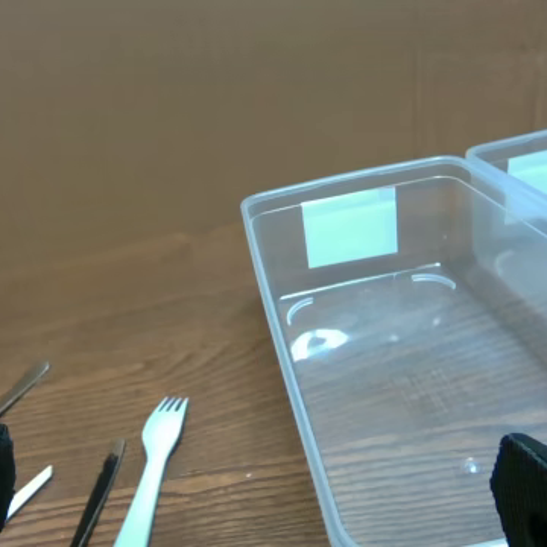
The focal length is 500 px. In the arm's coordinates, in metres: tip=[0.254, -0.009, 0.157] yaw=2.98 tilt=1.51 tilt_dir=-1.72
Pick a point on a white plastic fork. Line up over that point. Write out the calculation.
White plastic fork: pixel (149, 464)
Going straight down, the gripper lands: below the image
Error right in the image ≈ -0.093 m
Error up in the image ≈ 0.141 m
Image right, in the arm's axes = (cos(yaw), sin(yaw)) = (cos(2.98), sin(2.98)) = (-0.987, 0.161)
Image up, in the arm's axes = (-sin(yaw), cos(yaw)) = (-0.161, -0.987)
Move = error right * image right + error up * image up = -0.093 * (-0.987, 0.161) + 0.141 * (-0.161, -0.987) = (0.069, -0.154) m
New position = tip + move = (0.254, -0.009) + (0.069, -0.154) = (0.323, -0.163) m
Length of the move = sqrt(0.069^2 + (-0.154)^2) = 0.169 m
Already lined up (within 0.02 m)? 0.169 >= 0.02, so no
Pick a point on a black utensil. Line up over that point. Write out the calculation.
Black utensil: pixel (101, 494)
Going straight down, the gripper lands: below the image
Error right in the image ≈ -0.121 m
Error up in the image ≈ 0.124 m
Image right, in the arm's axes = (cos(yaw), sin(yaw)) = (cos(2.98), sin(2.98)) = (-0.987, 0.161)
Image up, in the arm's axes = (-sin(yaw), cos(yaw)) = (-0.161, -0.987)
Move = error right * image right + error up * image up = -0.121 * (-0.987, 0.161) + 0.124 * (-0.161, -0.987) = (0.099, -0.142) m
New position = tip + move = (0.254, -0.009) + (0.099, -0.142) = (0.353, -0.151) m
Length of the move = sqrt(0.099^2 + (-0.142)^2) = 0.173 m
Already lined up (within 0.02 m)? 0.173 >= 0.02, so no
